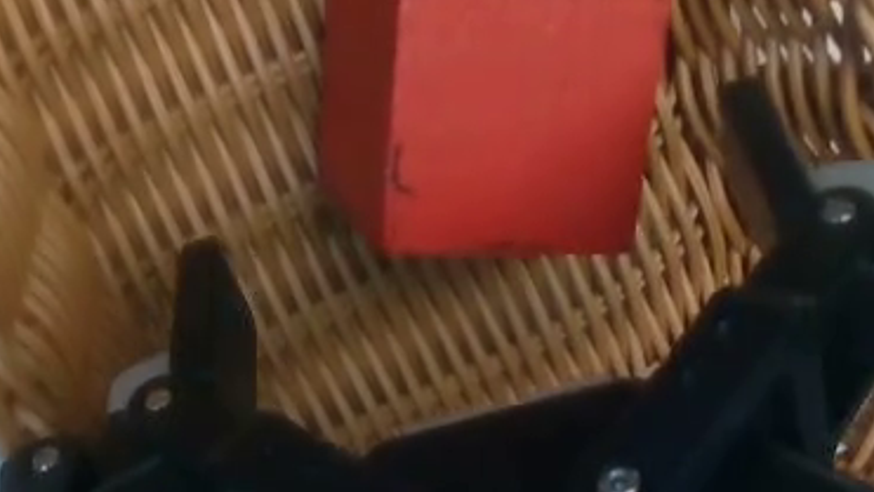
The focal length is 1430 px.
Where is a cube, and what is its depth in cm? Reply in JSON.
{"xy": [493, 88], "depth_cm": 24.7}
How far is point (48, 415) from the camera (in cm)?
26.0
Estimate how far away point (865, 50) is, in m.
0.270
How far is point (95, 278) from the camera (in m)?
0.295
